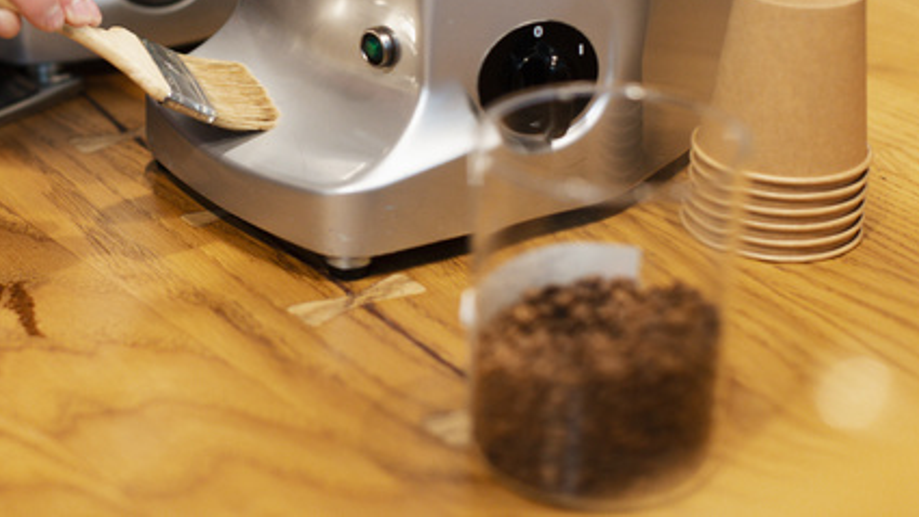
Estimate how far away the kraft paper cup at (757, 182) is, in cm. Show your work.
Edge pixels: (688, 164), (866, 183)
Physical size ≈ 8.3 cm
Size in the image = √((866 − 688)² + (183 − 164)²) = 179 px
Focal length ≈ 1400 px
Depth = focal length × physical size ÷ size in the image = 1400 × 8.3 ÷ 179 = 64.9 cm
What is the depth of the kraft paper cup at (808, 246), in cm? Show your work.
Edge pixels: (739, 251), (858, 244)
Physical size ≈ 5.7 cm
Size in the image = √((858 − 739)² + (251 − 244)²) = 119 px
Depth = focal length × physical size ÷ size in the image = 1400 × 5.7 ÷ 119 = 67.1 cm
